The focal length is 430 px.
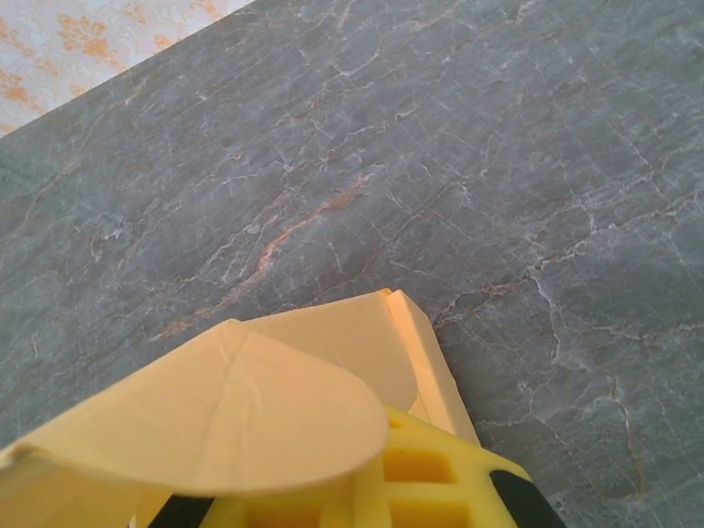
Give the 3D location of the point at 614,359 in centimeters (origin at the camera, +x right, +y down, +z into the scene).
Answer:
(10.3, 3.9, 17.0)

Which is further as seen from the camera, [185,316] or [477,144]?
[185,316]

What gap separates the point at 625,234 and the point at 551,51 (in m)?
0.12

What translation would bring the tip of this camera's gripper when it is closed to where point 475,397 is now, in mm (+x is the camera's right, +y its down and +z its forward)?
(52, 25, 93)

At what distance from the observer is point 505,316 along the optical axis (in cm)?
19.5

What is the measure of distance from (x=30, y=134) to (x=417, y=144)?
50.7cm

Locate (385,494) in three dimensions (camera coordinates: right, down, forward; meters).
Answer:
(0.004, 0.032, 0.058)

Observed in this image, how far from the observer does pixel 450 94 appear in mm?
257

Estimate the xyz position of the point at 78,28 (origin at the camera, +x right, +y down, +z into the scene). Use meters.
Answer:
(-0.289, -0.242, 0.444)

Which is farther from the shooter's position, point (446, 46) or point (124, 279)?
point (124, 279)

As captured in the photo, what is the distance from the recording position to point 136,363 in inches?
11.25

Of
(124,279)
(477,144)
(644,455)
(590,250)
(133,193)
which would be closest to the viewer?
(644,455)

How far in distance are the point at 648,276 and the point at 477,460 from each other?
0.15 meters

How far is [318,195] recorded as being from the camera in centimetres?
27.2

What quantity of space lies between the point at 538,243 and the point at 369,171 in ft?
0.36

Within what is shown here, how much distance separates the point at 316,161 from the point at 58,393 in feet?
0.82

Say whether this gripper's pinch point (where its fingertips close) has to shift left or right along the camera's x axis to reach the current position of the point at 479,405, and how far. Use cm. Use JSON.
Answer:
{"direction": "right", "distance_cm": 5.3}

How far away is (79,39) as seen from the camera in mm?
454

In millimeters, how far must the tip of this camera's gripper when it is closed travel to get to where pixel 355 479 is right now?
33

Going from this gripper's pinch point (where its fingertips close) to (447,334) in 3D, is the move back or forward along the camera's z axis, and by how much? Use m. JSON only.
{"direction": "forward", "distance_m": 0.109}

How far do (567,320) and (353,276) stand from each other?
0.11m

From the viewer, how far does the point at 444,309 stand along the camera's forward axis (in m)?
0.21

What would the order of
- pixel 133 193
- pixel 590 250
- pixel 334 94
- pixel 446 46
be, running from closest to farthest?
pixel 590 250 < pixel 446 46 < pixel 334 94 < pixel 133 193

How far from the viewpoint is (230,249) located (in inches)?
11.34

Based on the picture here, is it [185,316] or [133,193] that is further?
[133,193]

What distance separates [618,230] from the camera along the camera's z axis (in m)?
0.19

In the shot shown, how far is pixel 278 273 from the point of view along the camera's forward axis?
262 millimetres
